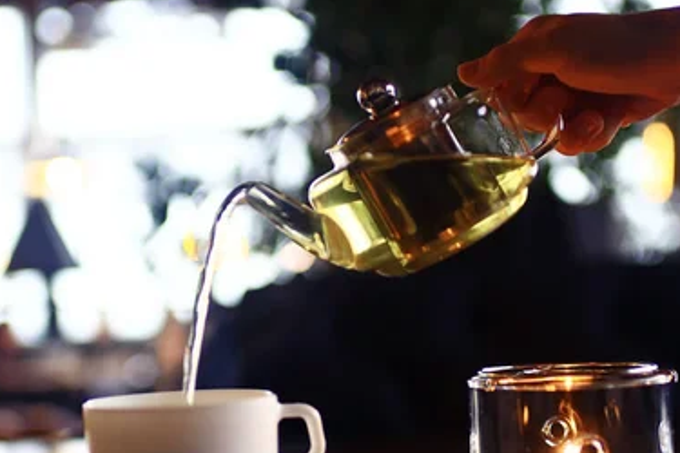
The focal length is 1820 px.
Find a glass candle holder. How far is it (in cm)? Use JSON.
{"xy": [572, 444], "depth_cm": 93.4}
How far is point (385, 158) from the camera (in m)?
0.97
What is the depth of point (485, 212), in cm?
101.0
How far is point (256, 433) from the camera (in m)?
0.89
